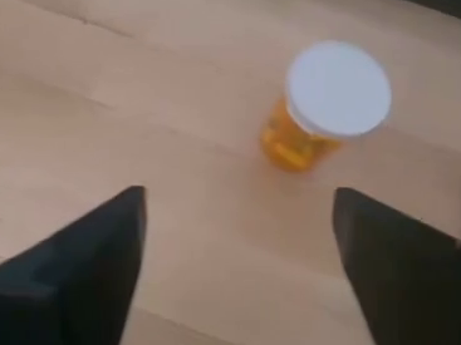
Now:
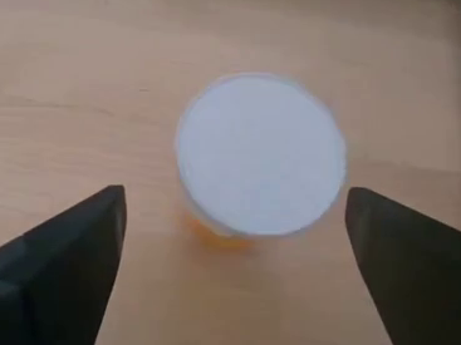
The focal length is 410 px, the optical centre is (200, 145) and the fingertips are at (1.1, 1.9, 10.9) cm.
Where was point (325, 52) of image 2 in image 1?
[377, 50]
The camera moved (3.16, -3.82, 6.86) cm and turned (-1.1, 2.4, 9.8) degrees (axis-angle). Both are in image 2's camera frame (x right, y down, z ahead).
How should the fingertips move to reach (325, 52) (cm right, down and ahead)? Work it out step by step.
In image 1: (377, 50)
Lens distortion: small
Corrected for the turn = (377, 50) rotated by (1.1, -2.4, -9.8) degrees = (339, 16)
Parallax in y = 16 − 52 = -36 px
Pixels from centre = 16 − 145 = -129 px
Depth = (focal length × move down − pixels from centre × move ahead) ÷ parallax = (410 × (-3.82) − (-129) × 6.86) ÷ (-36) = (-1566.2 − (-884.94)) ÷ (-36) = -681.26 ÷ (-36) = 18.9 cm
Right of the camera = (x − centre x) × depth ÷ focal length = (325 − 200) × 18.9 ÷ 410 = 5.8 cm
Down from the camera = (y − centre y) × depth ÷ focal length = (52 − 145) × 18.9 ÷ 410 = -4.3 cm
From the fingertips = (right, down, depth) − fingertips = (5.8, -4.3, 18.9) − (1.1, 1.9, 10.9) = (4.7, -6.2, 8.0) cm
Between the fingers? no
